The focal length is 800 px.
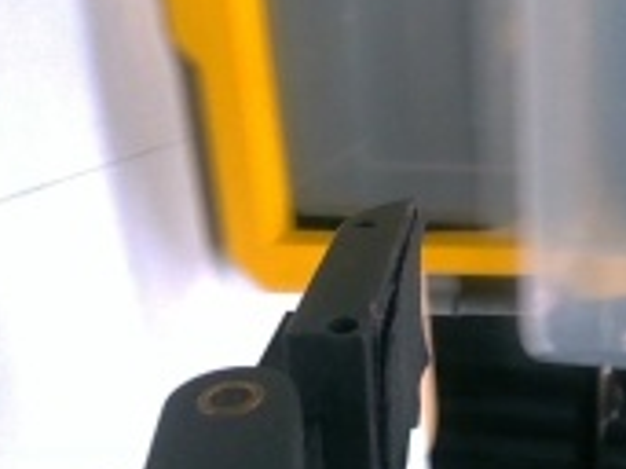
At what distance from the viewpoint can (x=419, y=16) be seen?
22.3cm

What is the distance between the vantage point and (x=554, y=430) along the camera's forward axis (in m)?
1.363

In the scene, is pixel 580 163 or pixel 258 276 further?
pixel 258 276

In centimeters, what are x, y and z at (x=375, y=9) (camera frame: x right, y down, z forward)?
(1.8, -6.4, 22.9)

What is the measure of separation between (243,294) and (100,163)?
83mm

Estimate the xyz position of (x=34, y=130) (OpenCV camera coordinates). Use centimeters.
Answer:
(-6.2, -2.4, 20.1)

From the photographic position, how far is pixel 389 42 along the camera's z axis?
0.753ft

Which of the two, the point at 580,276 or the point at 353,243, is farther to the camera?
the point at 580,276

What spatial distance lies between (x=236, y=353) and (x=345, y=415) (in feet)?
0.690

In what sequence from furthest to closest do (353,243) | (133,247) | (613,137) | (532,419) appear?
1. (532,419)
2. (133,247)
3. (613,137)
4. (353,243)

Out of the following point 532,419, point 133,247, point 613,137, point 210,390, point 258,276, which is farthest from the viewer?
point 532,419

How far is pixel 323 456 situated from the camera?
0.077 metres

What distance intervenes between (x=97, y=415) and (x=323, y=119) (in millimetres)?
103

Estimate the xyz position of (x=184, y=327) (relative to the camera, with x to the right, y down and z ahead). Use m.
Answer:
(-0.037, 0.029, 0.257)

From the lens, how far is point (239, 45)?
0.236m

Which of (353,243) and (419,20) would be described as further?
(419,20)

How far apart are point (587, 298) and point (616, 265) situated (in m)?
0.013

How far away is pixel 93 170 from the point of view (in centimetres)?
22.0

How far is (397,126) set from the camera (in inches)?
9.32

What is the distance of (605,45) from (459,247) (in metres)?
0.070

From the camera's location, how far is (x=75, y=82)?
213 mm

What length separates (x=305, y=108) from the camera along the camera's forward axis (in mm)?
247
